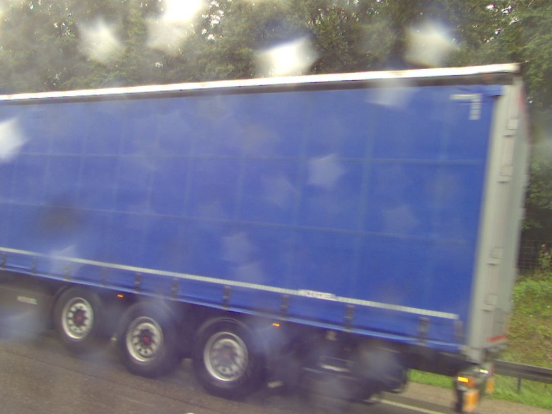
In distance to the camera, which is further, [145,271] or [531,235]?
[145,271]

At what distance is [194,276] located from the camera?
24.3 feet

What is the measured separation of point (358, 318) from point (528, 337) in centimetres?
166

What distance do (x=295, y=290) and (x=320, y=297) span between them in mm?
316

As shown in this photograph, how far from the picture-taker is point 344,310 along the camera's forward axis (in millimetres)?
6528

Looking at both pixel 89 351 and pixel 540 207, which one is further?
pixel 89 351

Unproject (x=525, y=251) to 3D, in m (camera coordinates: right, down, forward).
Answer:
(2.40, 0.44, 5.89)

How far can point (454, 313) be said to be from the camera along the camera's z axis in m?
6.03

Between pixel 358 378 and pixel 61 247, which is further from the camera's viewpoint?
pixel 61 247

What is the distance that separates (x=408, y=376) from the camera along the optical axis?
6.98 metres

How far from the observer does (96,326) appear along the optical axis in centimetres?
812

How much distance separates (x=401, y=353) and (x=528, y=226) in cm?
182

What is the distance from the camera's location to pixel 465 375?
6239mm

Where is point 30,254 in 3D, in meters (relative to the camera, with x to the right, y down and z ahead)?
(-3.89, 0.70, 8.75)

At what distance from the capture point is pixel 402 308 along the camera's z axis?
20.5 ft

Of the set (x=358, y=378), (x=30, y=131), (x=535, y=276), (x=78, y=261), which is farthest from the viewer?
(x=30, y=131)

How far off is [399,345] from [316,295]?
3.55ft

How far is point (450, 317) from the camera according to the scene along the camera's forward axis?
19.8ft

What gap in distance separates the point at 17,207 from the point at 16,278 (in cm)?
110

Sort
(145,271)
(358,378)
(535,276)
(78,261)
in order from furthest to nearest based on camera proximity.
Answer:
(78,261), (145,271), (358,378), (535,276)

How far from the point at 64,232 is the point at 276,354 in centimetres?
385

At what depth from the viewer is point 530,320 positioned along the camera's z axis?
579cm

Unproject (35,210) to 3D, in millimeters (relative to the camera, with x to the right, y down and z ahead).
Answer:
(-3823, 39, 8879)
